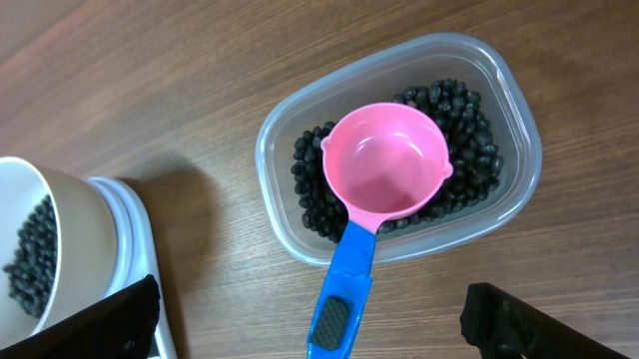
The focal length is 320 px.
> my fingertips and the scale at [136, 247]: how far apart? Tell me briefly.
The fingertips are 11.4 inches from the scale at [136, 247].
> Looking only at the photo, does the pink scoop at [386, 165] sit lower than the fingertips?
No.
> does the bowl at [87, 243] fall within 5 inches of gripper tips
no
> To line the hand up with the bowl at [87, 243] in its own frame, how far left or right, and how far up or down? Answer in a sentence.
It's 7.6 inches left and 3.5 inches down in the gripper's frame.
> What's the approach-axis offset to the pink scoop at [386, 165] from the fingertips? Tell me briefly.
The pink scoop at [386, 165]: 5.4 inches.
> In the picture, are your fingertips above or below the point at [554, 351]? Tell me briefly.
The fingertips appear above the point at [554, 351] in the picture.
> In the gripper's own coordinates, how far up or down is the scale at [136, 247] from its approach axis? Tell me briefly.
Go 4.9 inches down.
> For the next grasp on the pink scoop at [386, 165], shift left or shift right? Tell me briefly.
Right, that's it.
